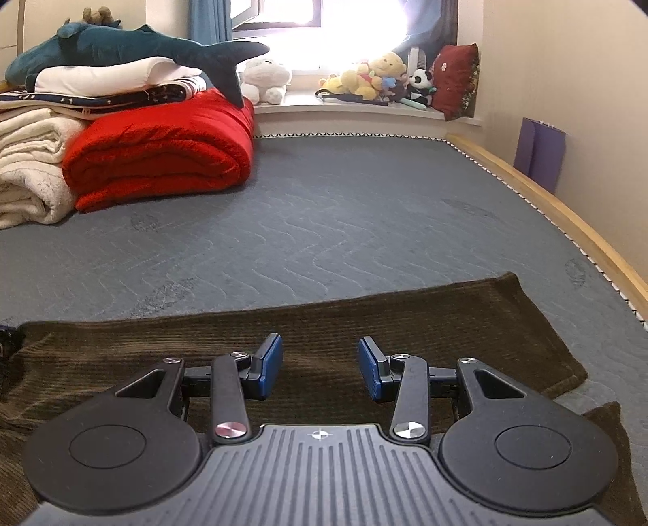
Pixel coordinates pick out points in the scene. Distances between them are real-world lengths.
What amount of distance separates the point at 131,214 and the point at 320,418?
2.440 feet

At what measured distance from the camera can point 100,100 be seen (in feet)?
2.037

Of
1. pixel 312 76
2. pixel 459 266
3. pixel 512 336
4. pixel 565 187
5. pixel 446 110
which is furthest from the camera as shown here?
pixel 312 76

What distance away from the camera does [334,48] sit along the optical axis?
1.580m

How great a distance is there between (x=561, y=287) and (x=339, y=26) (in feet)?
6.597

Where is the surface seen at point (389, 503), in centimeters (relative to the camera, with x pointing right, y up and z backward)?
(1.1, -3.8, -3.9)

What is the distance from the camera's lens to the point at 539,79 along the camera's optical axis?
89.5 cm

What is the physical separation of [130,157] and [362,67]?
1168mm

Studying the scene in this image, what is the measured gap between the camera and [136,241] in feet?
1.948

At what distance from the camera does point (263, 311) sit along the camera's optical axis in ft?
1.359

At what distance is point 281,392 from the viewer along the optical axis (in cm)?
31.8

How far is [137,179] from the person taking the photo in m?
0.719

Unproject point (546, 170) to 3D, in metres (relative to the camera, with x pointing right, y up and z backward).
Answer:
(0.915, 0.431, -0.922)

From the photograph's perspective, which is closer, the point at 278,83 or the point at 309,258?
the point at 309,258

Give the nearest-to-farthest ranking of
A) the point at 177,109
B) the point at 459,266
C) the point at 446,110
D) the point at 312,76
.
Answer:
the point at 459,266 < the point at 177,109 < the point at 446,110 < the point at 312,76

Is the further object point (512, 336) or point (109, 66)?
point (109, 66)

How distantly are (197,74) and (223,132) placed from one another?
343mm

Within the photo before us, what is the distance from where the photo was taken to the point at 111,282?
1.578 feet

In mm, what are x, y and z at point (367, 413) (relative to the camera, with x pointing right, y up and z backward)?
(48, -147, -296)

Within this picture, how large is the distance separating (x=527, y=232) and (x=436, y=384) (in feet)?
2.413

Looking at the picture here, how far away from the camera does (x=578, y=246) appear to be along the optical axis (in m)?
0.572

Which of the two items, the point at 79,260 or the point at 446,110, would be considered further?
the point at 446,110

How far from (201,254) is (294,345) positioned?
296mm
